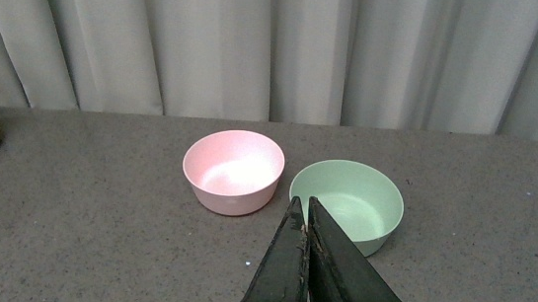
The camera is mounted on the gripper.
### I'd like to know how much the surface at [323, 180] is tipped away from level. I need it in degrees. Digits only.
71

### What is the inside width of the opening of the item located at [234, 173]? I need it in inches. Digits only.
4.5

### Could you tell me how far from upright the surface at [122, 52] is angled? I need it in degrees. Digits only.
7

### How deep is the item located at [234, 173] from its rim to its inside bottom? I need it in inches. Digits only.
1.7

